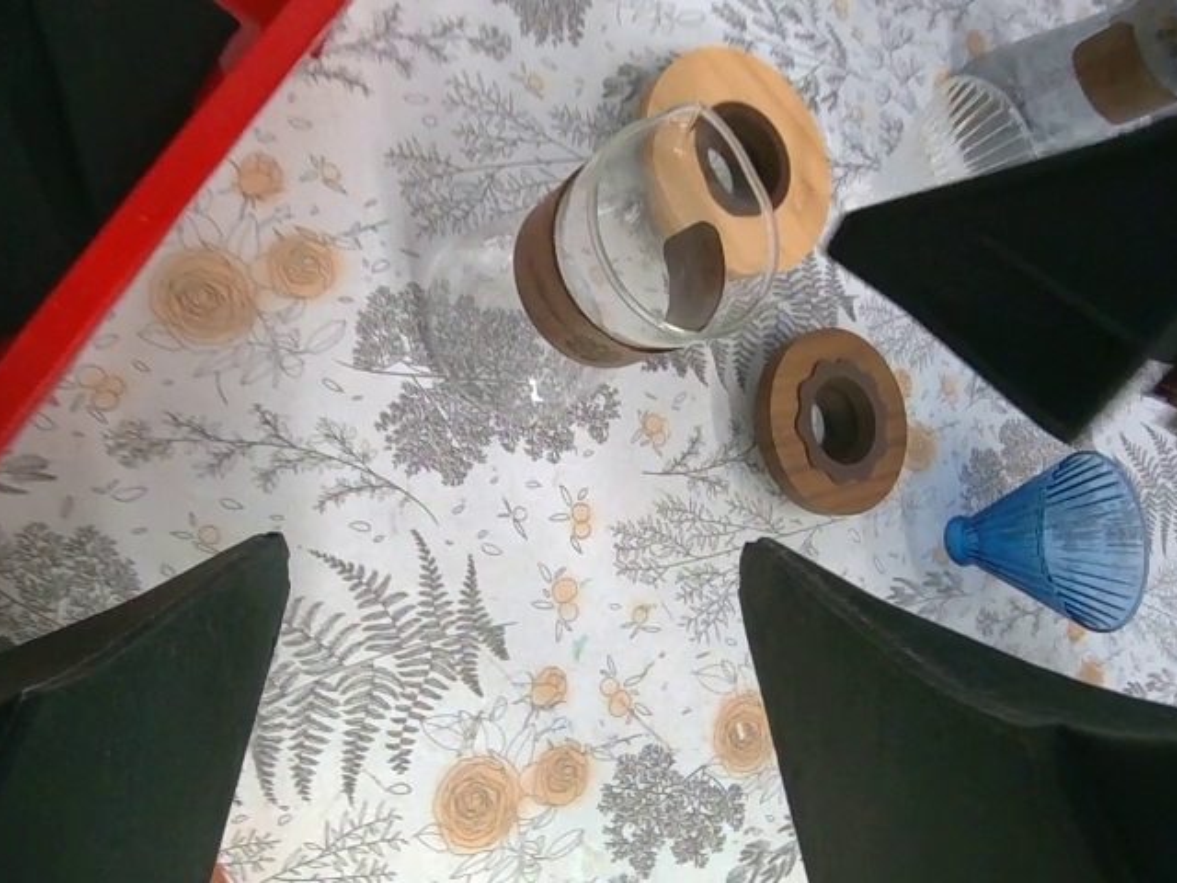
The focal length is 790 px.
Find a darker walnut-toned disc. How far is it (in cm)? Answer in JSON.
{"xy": [828, 409], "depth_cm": 44.0}
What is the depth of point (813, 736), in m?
0.113
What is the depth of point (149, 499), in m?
0.294
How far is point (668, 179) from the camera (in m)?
0.227
